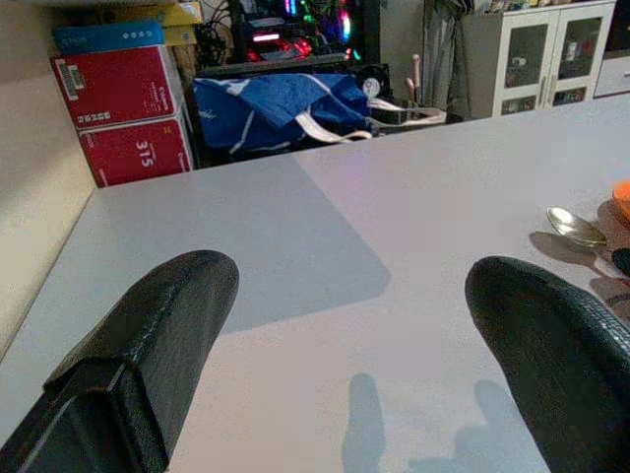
The spot at pixel <98, 114> sits 61.1 centimeters from the camera.
The estimated distance from the spot at pixel <320, 225> to the spot at pixel <543, 405> is 38.7 centimeters.
The spot at pixel <202, 342> and the spot at pixel <80, 231> are 49.8 centimeters apart.
From the viewpoint of this photo, the spot at pixel <80, 231> is 50.0 centimeters away.
The spot at pixel <286, 198> and the spot at pixel <104, 206> are 26.3 centimeters apart.
As far as I can tell, the spot at pixel <320, 225> is 45.9 centimeters from the camera.
The z-distance from the camera to the spot at pixel <286, 198> is 53.5 centimeters.
The camera sees the spot at pixel <543, 405> at a depth of 7.6 centimeters.
